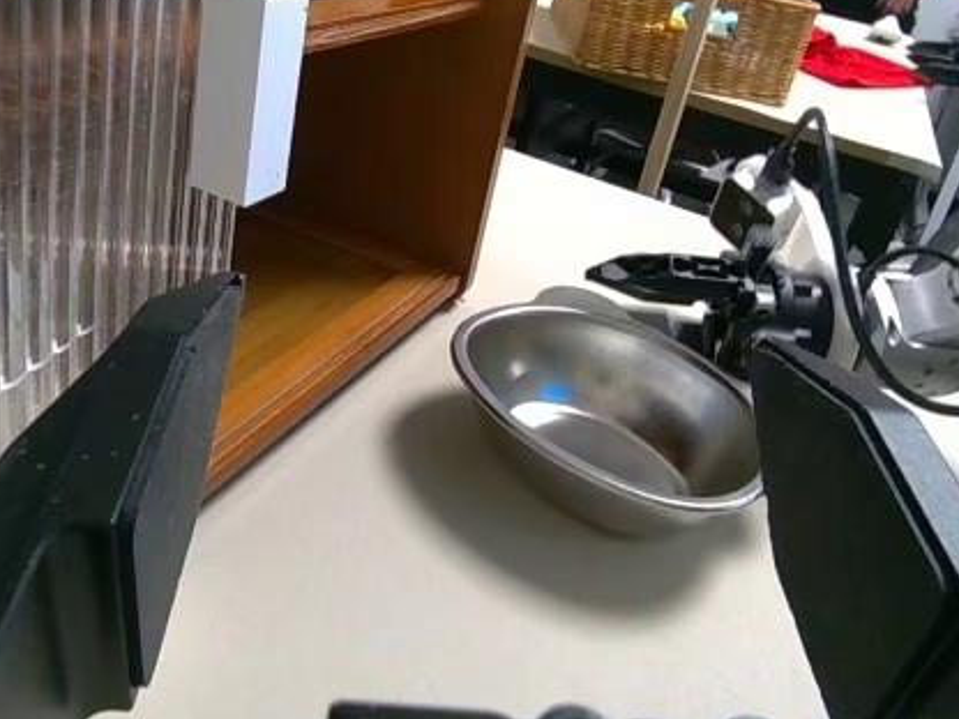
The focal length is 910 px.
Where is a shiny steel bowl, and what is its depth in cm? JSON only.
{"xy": [623, 427], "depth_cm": 42.2}
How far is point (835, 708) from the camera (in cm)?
8.5
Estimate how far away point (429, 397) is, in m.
0.422
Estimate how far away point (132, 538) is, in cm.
6.9
